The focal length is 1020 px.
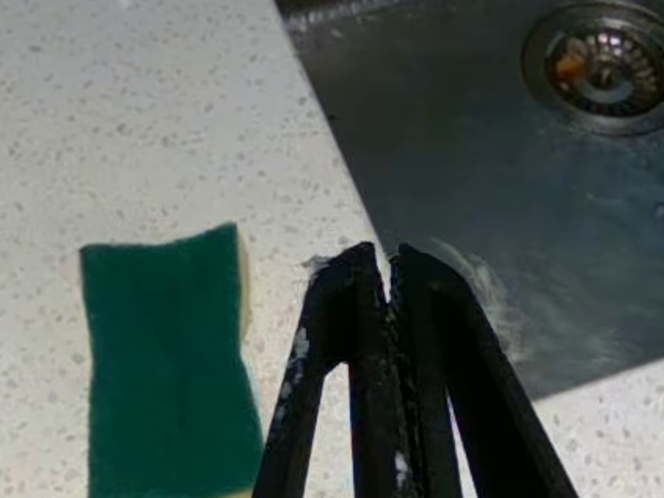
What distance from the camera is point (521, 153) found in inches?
26.86

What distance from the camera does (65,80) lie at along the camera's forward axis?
0.410 m

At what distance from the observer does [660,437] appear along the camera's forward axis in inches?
13.20

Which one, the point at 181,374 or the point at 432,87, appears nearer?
the point at 181,374

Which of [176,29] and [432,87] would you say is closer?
[176,29]

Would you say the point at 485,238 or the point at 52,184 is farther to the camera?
the point at 485,238

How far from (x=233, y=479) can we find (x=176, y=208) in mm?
111

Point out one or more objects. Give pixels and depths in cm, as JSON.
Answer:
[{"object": "green-and-yellow sponge", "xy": [167, 371], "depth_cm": 33.5}]

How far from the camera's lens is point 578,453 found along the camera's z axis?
1.085 ft

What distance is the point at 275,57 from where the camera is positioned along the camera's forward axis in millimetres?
415

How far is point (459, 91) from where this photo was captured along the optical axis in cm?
71.0

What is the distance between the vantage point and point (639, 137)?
2.274ft

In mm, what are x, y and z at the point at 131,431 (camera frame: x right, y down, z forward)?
(-65, 59, 324)

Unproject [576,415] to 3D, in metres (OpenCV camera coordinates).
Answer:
(0.081, 0.056, 0.338)

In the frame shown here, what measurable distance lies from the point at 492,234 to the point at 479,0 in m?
0.201

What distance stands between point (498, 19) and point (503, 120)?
90mm

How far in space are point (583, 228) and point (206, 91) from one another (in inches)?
12.78

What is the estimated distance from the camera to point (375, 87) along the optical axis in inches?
27.94
